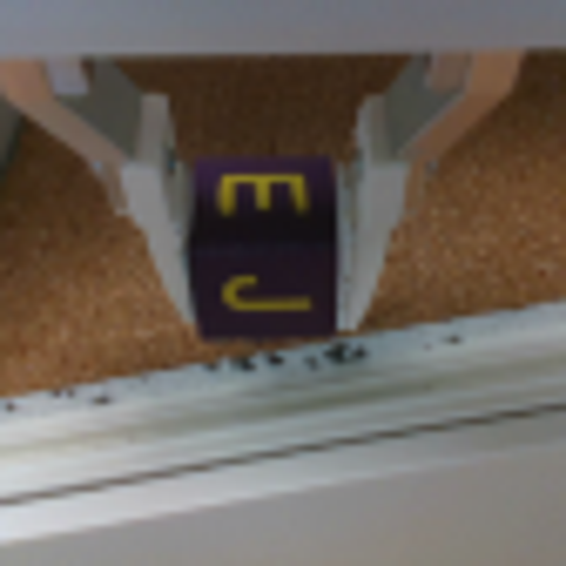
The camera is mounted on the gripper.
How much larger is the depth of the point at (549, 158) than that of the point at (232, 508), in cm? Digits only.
8.2
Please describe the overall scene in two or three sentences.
A dark purple block marked with a yellow E and a yellow J is positioned between the two pale jaws of a gripper. Behind it is a brown, speckled surface resembling cork. A whitish edge with dark marks runs across the lower part of the view.
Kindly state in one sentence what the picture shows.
The picture shows a gripper with its two jaws on either side of a dark purple block bearing yellow letters, above a brown speckled surface with a pale border.
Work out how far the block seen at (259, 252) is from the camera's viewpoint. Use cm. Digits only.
17.1
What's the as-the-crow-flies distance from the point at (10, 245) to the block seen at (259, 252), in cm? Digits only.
15.6
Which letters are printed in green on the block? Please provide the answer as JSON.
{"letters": ["E", "J"], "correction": "The letters are yellow, not green."}
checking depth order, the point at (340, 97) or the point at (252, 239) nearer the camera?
point at (252, 239)
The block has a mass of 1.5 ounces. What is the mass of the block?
1.5 ounces
